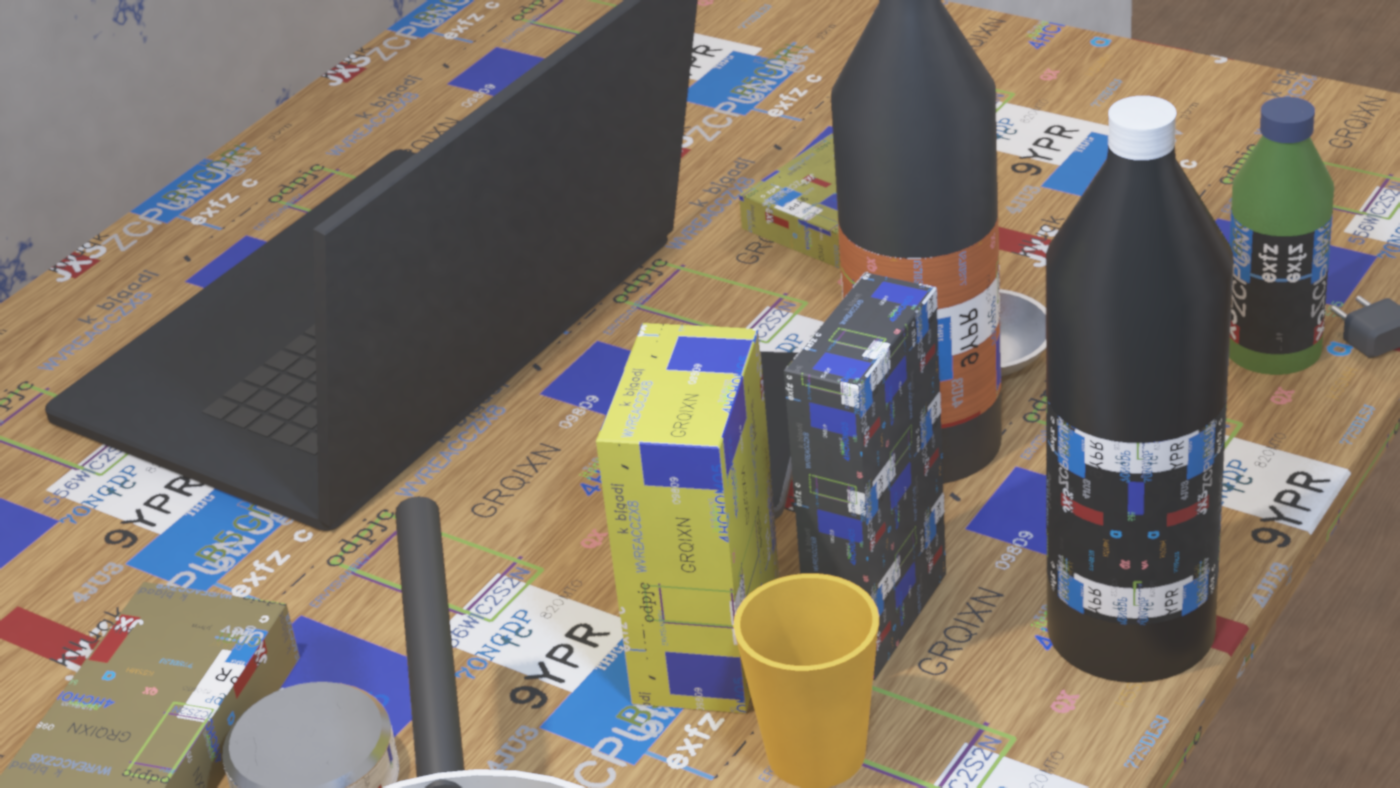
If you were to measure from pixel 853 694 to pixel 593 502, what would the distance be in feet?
0.940

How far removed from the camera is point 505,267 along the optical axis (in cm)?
147.4

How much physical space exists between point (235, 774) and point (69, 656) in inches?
7.21

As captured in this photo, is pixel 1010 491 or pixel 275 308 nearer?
pixel 1010 491

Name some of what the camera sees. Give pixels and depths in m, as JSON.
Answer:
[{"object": "box", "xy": [688, 510], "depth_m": 1.213}, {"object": "laptop", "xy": [411, 284], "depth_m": 1.386}]

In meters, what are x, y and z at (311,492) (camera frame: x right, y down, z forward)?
(-0.226, 0.057, 1.452)

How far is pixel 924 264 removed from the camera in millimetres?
1339

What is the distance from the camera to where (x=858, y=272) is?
1.362 metres

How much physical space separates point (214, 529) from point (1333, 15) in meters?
2.522

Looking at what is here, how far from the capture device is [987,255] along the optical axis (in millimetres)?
1357

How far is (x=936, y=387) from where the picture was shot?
4.212 feet

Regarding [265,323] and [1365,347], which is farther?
[265,323]

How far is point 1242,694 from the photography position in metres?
2.479

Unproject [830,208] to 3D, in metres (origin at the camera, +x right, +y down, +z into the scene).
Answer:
(0.085, -0.121, 1.625)

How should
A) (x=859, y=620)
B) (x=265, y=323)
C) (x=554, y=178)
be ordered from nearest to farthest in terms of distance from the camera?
1. (x=859, y=620)
2. (x=554, y=178)
3. (x=265, y=323)

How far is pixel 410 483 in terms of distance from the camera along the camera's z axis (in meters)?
1.471

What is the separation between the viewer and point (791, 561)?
54.47 inches

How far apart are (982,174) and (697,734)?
1.087 feet
